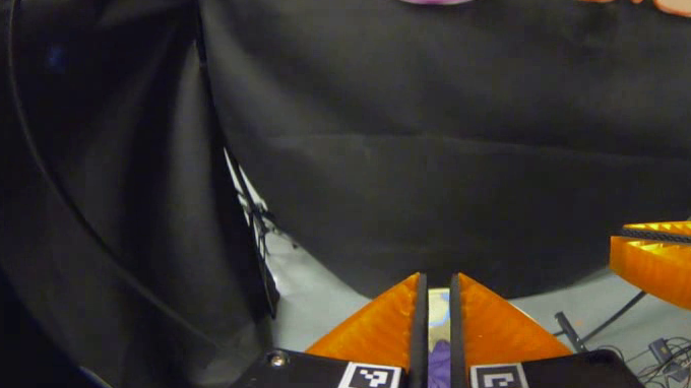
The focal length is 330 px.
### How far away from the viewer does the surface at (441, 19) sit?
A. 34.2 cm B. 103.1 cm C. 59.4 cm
A

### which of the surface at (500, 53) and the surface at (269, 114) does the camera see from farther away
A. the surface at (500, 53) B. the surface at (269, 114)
B

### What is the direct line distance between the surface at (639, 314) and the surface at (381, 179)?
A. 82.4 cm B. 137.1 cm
A

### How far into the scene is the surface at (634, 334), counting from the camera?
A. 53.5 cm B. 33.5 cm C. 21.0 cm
A

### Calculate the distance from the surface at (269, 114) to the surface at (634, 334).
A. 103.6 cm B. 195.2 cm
A

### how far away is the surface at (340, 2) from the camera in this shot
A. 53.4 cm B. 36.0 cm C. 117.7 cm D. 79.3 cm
B

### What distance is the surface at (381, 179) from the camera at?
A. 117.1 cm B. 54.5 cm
B

